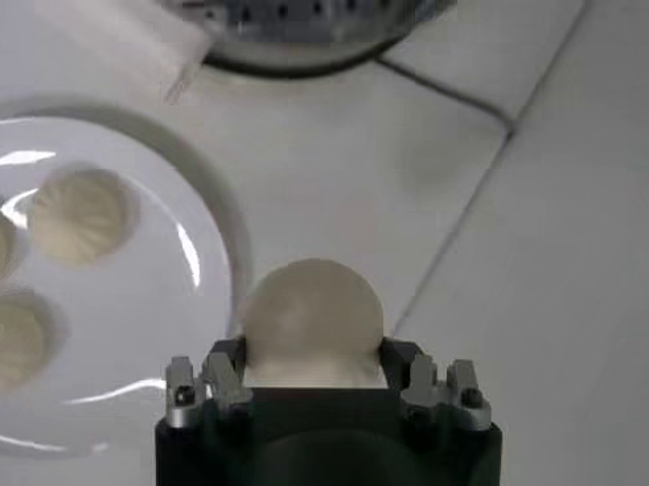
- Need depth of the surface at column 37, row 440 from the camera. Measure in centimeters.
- Approximately 41.8 cm.
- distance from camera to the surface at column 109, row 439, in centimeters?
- Approximately 43.6 cm.
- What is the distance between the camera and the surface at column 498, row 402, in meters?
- Approximately 0.596 m.
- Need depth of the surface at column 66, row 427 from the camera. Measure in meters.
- Approximately 0.425 m.
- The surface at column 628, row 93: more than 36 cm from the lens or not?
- Yes.
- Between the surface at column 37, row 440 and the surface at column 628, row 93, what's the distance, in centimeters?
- Approximately 79.6 cm.
